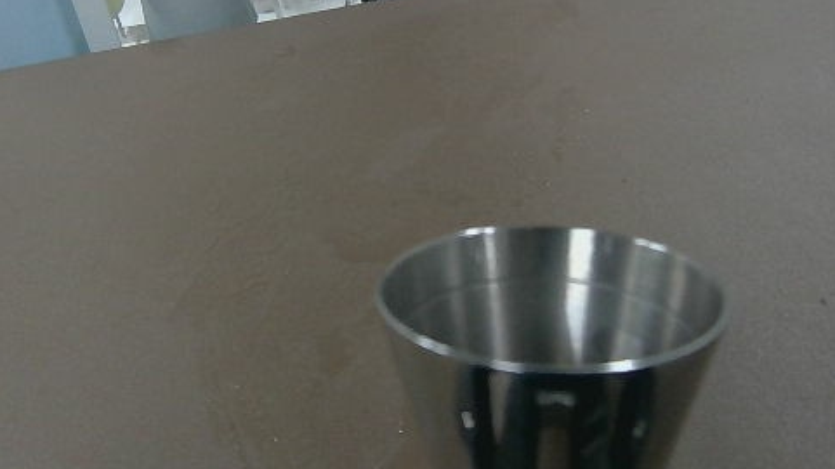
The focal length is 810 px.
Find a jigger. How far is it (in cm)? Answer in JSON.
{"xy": [551, 346], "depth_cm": 18.2}
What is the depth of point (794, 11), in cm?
44.6
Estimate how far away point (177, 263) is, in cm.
32.0
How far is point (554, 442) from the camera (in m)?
0.14
